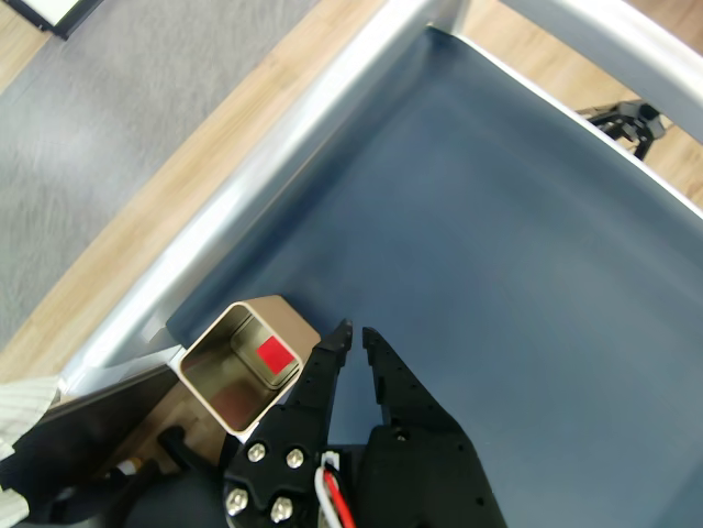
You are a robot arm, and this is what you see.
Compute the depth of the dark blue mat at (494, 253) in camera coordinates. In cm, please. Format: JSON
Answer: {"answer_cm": 25.4}
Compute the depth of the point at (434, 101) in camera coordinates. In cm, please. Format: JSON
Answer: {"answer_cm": 27.0}
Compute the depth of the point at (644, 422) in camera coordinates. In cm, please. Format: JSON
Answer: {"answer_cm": 23.5}
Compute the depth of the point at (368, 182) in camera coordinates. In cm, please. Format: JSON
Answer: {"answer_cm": 26.8}
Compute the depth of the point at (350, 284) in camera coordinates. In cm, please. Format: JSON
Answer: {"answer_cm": 26.0}
